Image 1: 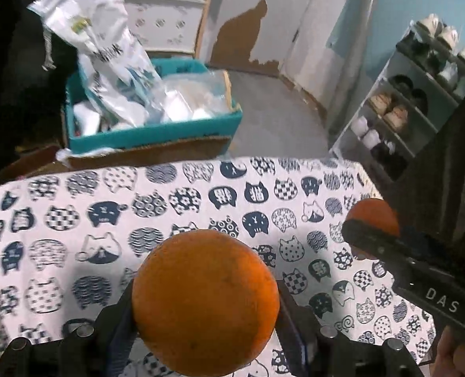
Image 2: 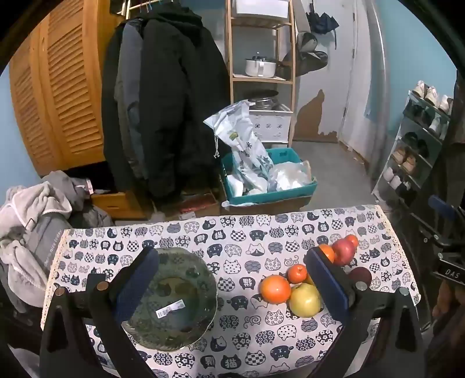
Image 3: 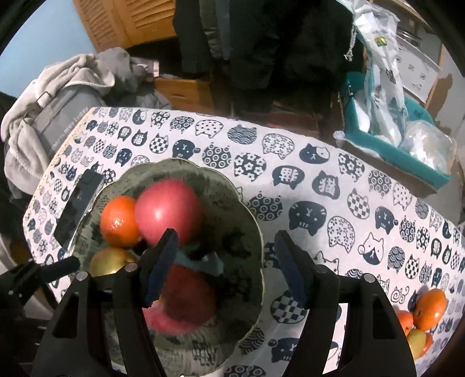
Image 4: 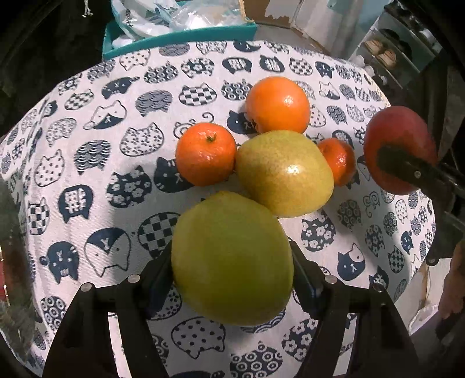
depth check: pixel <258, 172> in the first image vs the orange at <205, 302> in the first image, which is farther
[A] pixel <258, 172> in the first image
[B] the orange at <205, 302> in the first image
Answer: A
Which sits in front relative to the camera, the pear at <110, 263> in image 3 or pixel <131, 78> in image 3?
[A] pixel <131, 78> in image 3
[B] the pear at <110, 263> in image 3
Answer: B
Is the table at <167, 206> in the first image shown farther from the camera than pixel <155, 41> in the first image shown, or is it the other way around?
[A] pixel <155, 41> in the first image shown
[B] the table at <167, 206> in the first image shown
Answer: A
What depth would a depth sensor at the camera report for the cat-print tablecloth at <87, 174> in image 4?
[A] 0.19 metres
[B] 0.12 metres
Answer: B
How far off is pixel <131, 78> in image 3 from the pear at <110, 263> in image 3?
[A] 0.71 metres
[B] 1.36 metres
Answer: A
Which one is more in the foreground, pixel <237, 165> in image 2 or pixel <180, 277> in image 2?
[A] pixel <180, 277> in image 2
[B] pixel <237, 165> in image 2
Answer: A
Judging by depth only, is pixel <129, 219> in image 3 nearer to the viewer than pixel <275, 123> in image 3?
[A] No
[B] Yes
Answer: B
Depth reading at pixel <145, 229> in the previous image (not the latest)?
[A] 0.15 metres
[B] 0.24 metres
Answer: A
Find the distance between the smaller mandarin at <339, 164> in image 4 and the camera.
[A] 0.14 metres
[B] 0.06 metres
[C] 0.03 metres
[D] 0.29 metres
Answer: A
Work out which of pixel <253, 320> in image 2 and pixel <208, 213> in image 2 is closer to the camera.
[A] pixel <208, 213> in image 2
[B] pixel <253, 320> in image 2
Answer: B
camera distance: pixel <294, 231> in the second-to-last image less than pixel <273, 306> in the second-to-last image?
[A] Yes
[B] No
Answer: B
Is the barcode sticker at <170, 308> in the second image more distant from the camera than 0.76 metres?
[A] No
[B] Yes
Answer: A
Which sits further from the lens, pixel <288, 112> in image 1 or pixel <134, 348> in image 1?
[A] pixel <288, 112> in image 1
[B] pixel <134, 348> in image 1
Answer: A
